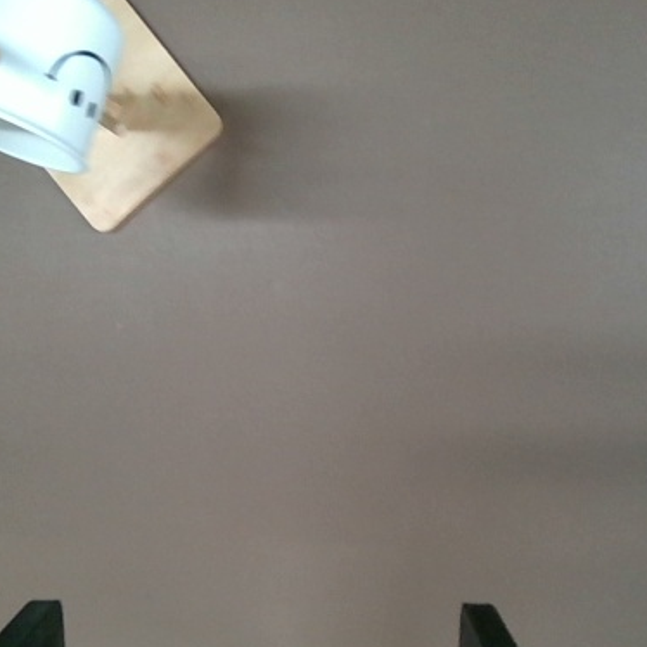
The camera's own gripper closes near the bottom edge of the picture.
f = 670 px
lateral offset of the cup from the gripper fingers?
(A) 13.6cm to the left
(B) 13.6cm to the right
A
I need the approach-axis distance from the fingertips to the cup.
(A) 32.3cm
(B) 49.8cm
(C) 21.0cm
C
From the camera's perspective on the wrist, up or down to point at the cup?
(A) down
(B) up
B
